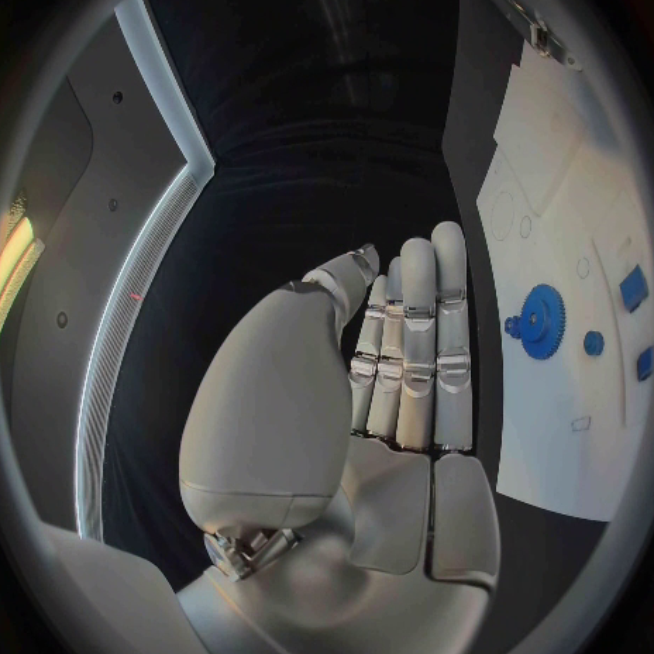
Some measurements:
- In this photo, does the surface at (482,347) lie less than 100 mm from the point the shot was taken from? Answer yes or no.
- no
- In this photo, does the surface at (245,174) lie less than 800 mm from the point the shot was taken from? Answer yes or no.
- no
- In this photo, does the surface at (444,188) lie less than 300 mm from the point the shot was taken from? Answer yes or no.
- no
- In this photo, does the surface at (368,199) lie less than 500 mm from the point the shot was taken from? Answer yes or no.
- no
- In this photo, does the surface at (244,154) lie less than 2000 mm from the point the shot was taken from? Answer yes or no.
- yes
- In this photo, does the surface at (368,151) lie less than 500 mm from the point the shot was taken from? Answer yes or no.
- no
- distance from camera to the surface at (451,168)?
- 389 mm
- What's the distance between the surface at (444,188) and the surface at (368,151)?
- 456 mm
